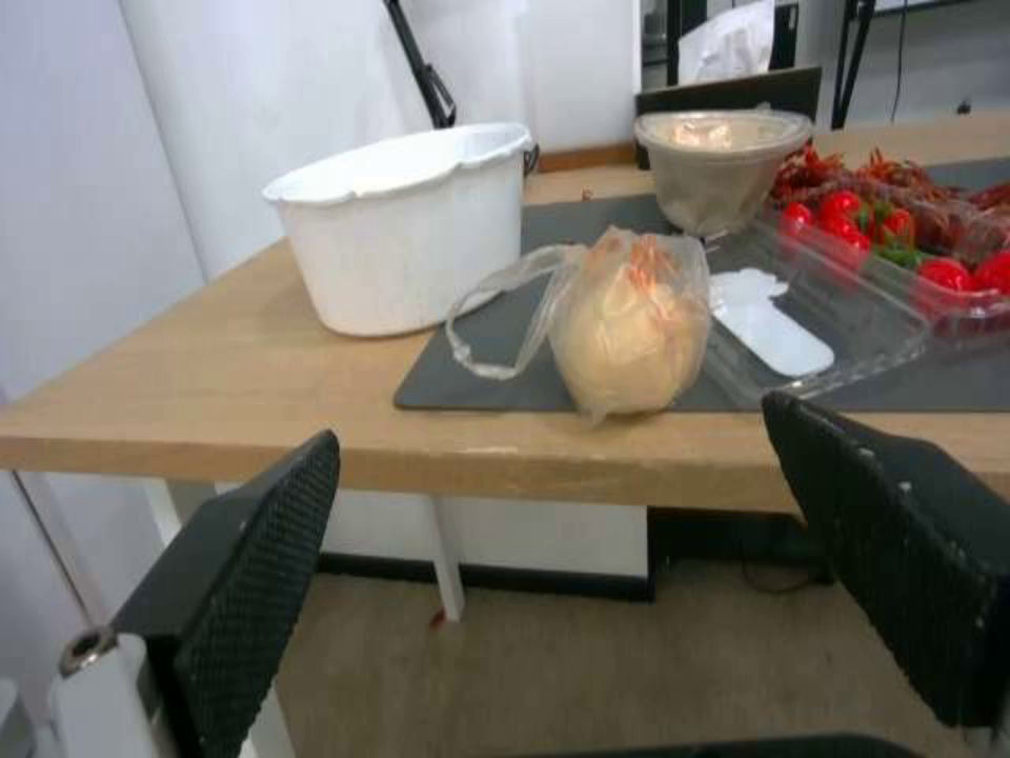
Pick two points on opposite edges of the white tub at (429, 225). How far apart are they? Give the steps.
True size: about 18.8 cm
Edge pixels: (297, 267), (522, 196)
Size in the image = sqrt((522 - 297)^2 + (267 - 196)^2) = 236 px
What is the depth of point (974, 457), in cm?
21.4
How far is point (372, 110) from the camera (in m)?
0.91
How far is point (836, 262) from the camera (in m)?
0.32
